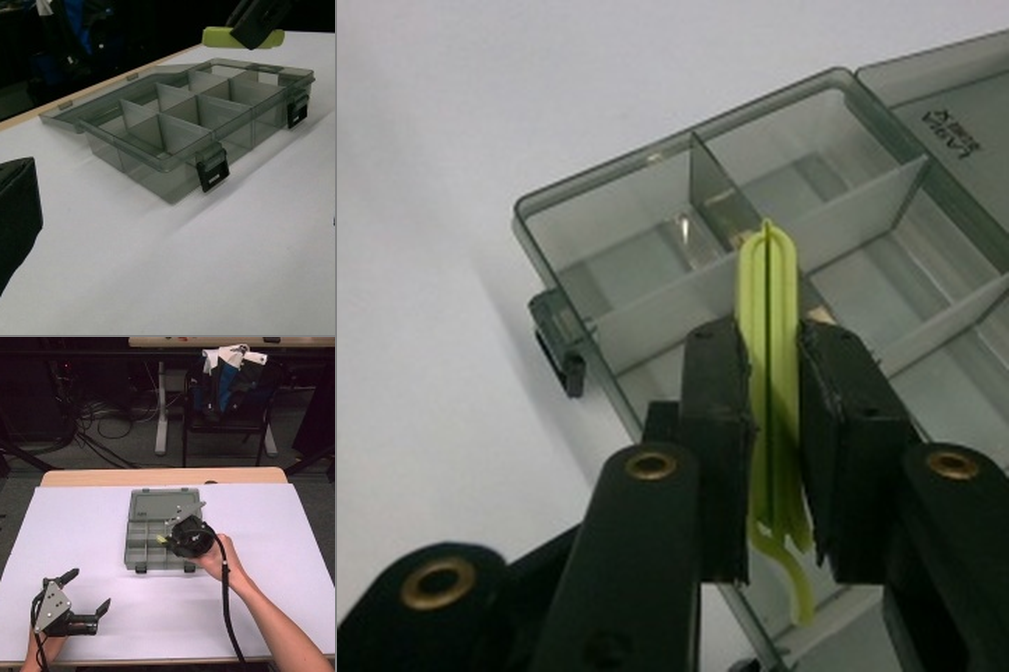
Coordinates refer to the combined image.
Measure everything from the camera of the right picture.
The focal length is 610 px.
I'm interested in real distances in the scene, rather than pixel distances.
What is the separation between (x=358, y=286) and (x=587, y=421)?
9.8 cm

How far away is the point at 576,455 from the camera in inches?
7.71

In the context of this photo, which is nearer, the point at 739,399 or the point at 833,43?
the point at 739,399

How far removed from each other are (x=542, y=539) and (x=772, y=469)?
0.399 feet

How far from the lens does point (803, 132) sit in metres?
0.233

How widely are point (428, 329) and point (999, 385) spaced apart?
0.198 m

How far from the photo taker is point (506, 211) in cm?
23.8

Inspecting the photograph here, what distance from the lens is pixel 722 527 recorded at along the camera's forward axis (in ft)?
0.220

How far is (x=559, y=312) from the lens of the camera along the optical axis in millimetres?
178

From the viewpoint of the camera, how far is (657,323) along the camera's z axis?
0.618 ft

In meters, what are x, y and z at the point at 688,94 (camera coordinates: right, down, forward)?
(0.007, -0.106, 0.266)

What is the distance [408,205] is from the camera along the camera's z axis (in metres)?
0.239

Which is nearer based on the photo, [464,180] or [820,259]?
[820,259]

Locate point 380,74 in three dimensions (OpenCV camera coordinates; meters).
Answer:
(-0.125, -0.113, 0.270)

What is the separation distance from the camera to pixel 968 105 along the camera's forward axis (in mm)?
246

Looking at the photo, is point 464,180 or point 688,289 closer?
point 688,289

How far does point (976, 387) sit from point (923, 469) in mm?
163
